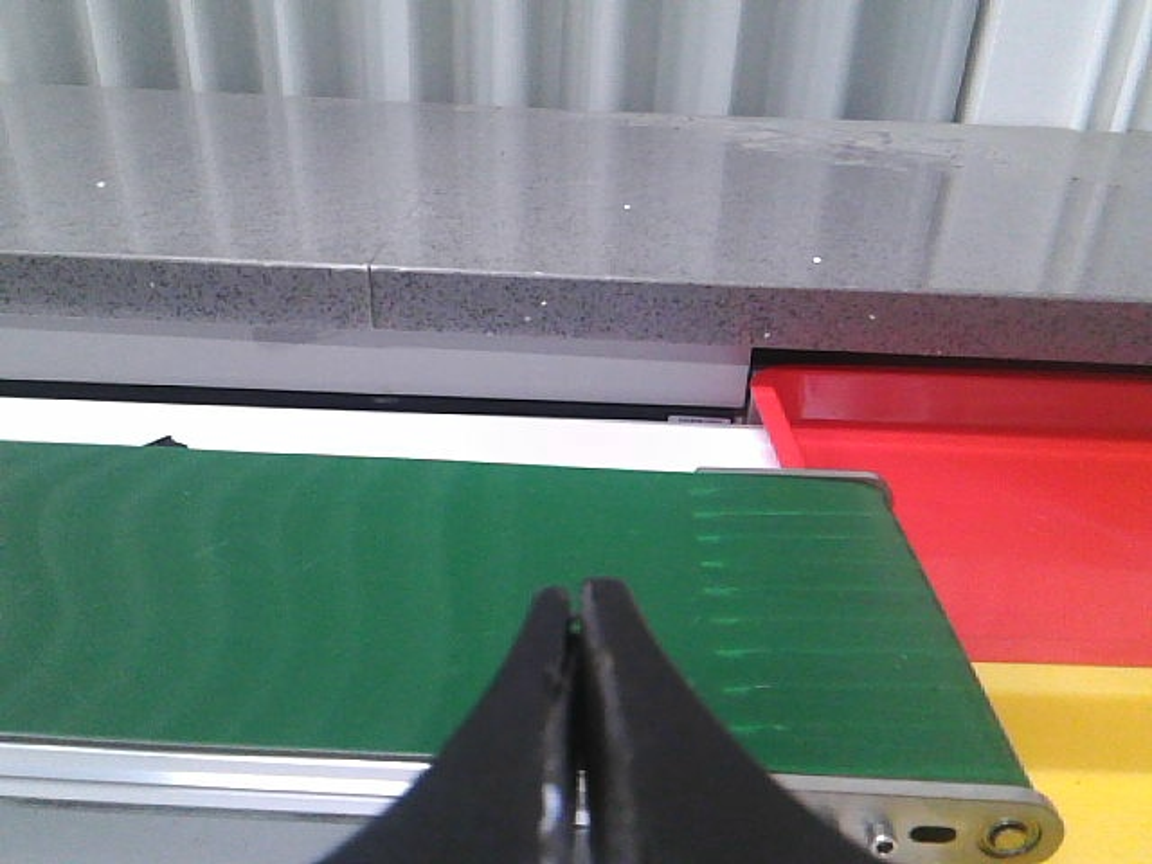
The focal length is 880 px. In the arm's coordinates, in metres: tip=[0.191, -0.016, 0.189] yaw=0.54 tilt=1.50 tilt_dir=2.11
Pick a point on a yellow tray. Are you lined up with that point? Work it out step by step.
Yellow tray: pixel (1080, 738)
Where the gripper would land, going straight down: below the picture
Gap right in the picture ≈ 0.183 m
Gap up in the picture ≈ 0.149 m
Picture right, in the arm's axes = (cos(yaw), sin(yaw)) = (cos(0.54), sin(0.54)) = (0.858, 0.514)
Picture up, in the arm's axes = (-sin(yaw), cos(yaw)) = (-0.514, 0.858)
Move = gap right * picture right + gap up * picture up = 0.183 * (0.858, 0.514) + 0.149 * (-0.514, 0.858) = (0.080, 0.222) m
Target = tip + move = (0.191, -0.016) + (0.080, 0.222) = (0.271, 0.206) m
Length of the move = sqrt(0.080^2 + 0.222^2) = 0.236 m
Lined up (within 0.02 m)? 0.236 >= 0.02, so no
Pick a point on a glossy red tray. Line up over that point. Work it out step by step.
Glossy red tray: pixel (972, 504)
Where the gripper would land, going straight down: below the picture
Gap right in the picture ≈ 0.214 m
Gap up in the picture ≈ 0.318 m
Picture right, in the arm's axes = (cos(yaw), sin(yaw)) = (cos(0.54), sin(0.54)) = (0.858, 0.514)
Picture up, in the arm's axes = (-sin(yaw), cos(yaw)) = (-0.514, 0.858)
Move = gap right * picture right + gap up * picture up = 0.214 * (0.858, 0.514) + 0.318 * (-0.514, 0.858) = (0.020, 0.383) m
Target = tip + move = (0.191, -0.016) + (0.020, 0.383) = (0.211, 0.367) m
Length of the move = sqrt(0.020^2 + 0.383^2) = 0.384 m
Lined up before moving (within 0.02 m)? 0.384 >= 0.02, so no
